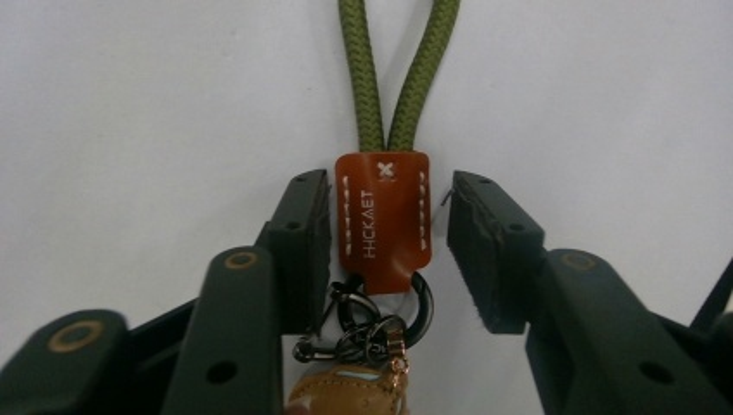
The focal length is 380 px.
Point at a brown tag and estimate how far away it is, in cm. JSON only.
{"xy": [382, 180], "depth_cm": 8.9}
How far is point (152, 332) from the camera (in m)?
0.06
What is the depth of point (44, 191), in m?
0.10
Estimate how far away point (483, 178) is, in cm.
9.5
